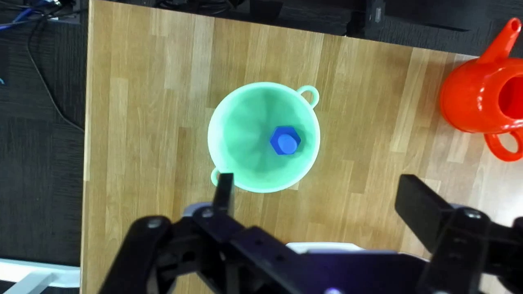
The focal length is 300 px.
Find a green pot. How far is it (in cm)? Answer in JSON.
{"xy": [241, 171], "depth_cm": 46.7}
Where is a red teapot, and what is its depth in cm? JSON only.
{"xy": [469, 98], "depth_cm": 40.3}
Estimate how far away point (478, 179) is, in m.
0.488
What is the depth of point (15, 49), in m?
1.138
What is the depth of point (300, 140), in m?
0.453
